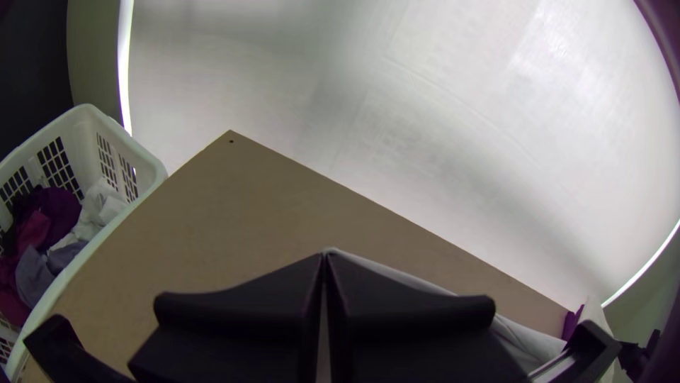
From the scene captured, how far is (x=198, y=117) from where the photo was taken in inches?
17.65

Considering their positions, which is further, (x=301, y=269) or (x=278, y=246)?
(x=278, y=246)

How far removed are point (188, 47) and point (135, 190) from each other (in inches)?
11.29

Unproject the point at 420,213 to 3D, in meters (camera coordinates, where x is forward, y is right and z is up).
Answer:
(0.429, 0.181, -0.033)

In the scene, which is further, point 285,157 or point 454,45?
point 285,157

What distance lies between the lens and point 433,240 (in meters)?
0.371

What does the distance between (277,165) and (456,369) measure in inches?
14.22

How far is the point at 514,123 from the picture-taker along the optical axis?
273mm

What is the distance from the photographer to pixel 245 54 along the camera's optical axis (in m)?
0.340

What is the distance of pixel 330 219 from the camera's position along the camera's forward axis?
1.091ft

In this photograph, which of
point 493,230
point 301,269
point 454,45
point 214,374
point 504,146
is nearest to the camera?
point 214,374

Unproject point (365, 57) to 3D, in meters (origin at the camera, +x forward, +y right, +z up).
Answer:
(0.298, 0.060, 0.193)

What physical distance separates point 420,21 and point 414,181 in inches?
10.17

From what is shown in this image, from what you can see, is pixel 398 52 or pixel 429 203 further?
pixel 429 203

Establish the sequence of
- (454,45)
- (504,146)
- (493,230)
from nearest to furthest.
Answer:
(454,45) → (504,146) → (493,230)

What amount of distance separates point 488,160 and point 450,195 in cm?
9.4

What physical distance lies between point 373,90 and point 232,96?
0.250 m

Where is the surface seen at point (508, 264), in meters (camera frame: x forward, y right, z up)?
(0.430, 0.429, -0.157)

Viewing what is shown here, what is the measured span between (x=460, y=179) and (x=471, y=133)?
84 mm

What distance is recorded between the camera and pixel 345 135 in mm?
385

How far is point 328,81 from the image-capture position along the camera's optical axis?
33.6 centimetres

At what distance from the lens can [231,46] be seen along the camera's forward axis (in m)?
0.334

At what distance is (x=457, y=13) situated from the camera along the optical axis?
21.4cm
